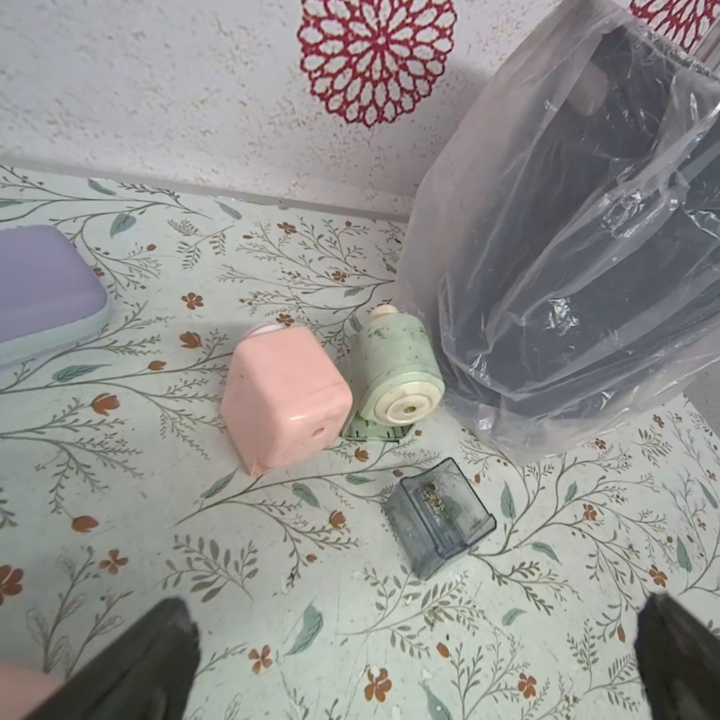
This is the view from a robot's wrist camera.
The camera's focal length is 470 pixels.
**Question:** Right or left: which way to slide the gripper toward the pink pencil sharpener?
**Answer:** left

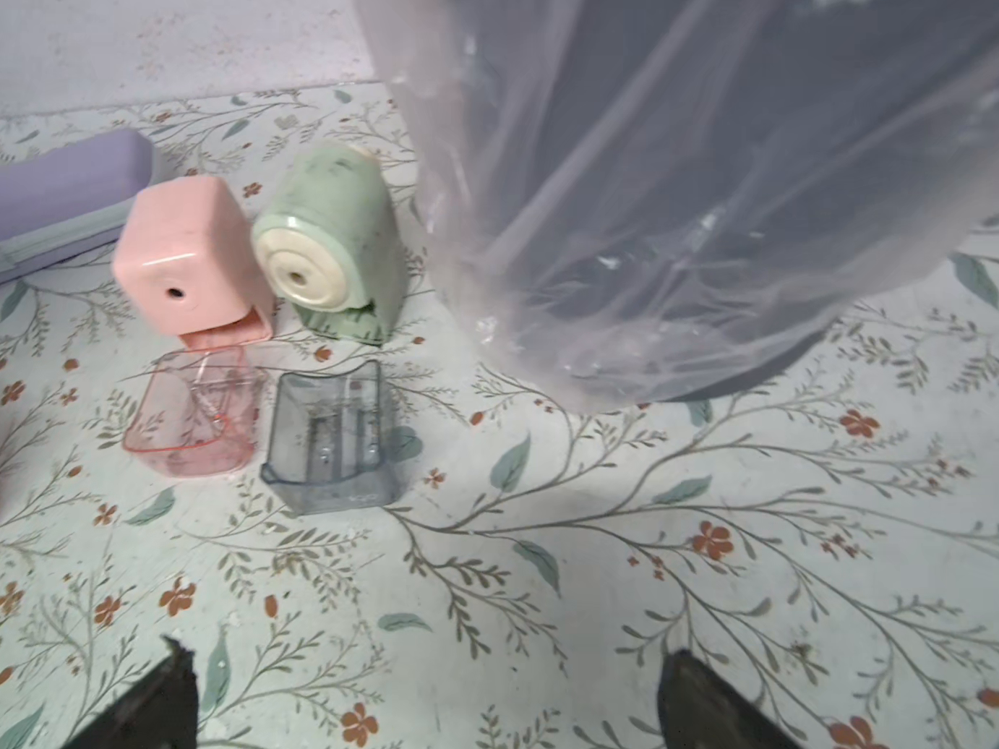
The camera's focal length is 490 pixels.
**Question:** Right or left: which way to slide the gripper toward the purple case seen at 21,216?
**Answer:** left

